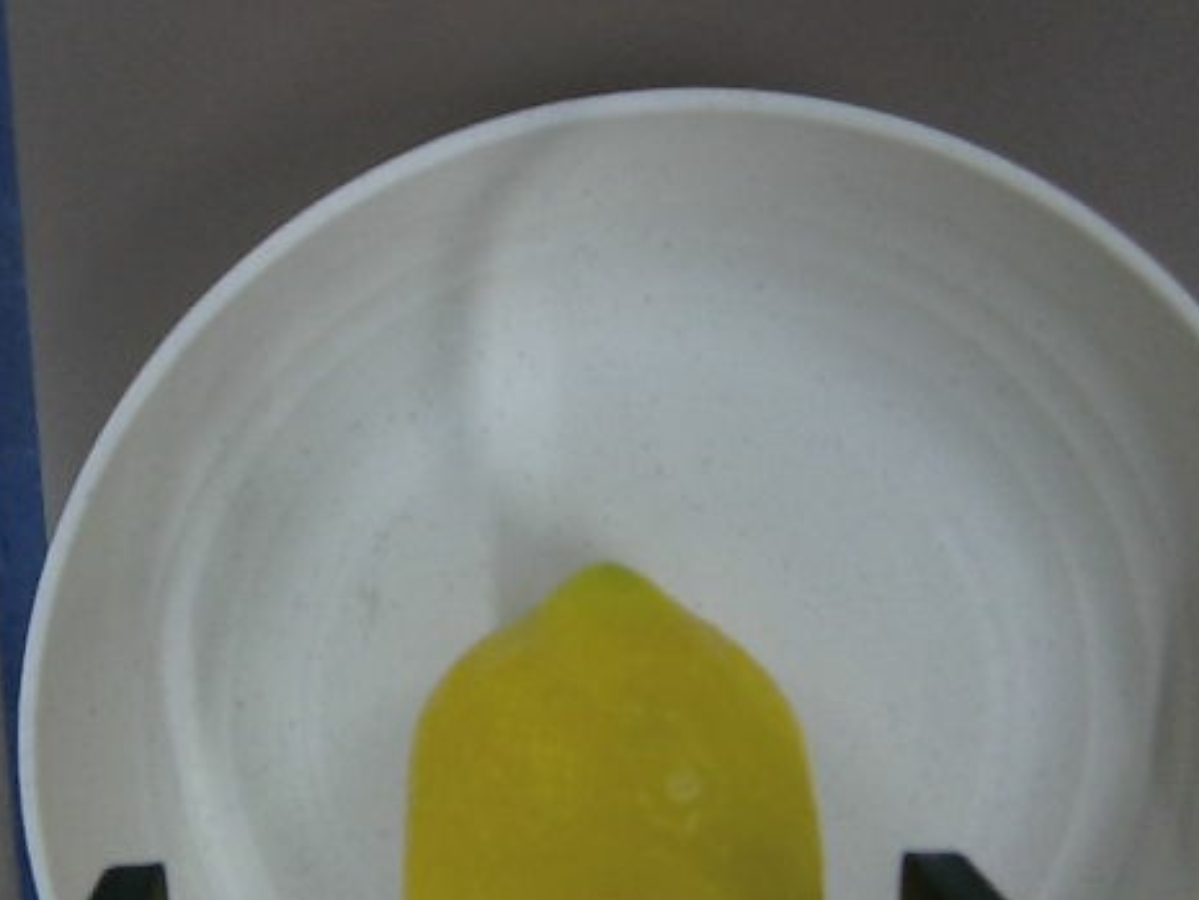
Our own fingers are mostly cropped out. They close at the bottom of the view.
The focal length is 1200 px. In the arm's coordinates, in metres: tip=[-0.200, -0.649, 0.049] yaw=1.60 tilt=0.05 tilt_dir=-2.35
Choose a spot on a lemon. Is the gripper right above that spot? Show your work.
Lemon: pixel (614, 847)
Going straight down, the gripper lands at: (526, 885)
Gap right in the image ≈ 0.010 m
Gap up in the image ≈ 0.011 m
Image right, in the arm's axes = (cos(yaw), sin(yaw)) = (cos(1.60), sin(1.60)) = (-0.029, 1.000)
Image up, in the arm's axes = (-sin(yaw), cos(yaw)) = (-1.000, -0.029)
Move = gap right × image right + gap up × image up = 0.010 × (-0.029, 1.000) + 0.011 × (-1.000, -0.029) = (-0.011, 0.010) m
Target = tip + move = (-0.200, -0.649) + (-0.011, 0.010) = (-0.211, -0.639) m
Length of the move = √((-0.011)² + 0.010²) = 0.015 m
Lined up (within 0.02 m)? 0.015 < 0.02, so yes
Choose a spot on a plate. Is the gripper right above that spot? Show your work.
Plate: pixel (790, 357)
Going straight down, the gripper lands at: (526, 885)
Gap right in the image ≈ 0.044 m
Gap up in the image ≈ 0.070 m
Image right, in the arm's axes = (cos(yaw), sin(yaw)) = (cos(1.60), sin(1.60)) = (-0.029, 1.000)
Image up, in the arm's axes = (-sin(yaw), cos(yaw)) = (-1.000, -0.029)
Move = gap right × image right + gap up × image up = 0.044 × (-0.029, 1.000) + 0.070 × (-1.000, -0.029) = (-0.071, 0.042) m
Target = tip + move = (-0.200, -0.649) + (-0.071, 0.042) = (-0.271, -0.607) m
Length of the move = √((-0.071)² + 0.042²) = 0.082 m
Lined up (within 0.02 m)? 0.082 ≥ 0.02, so no
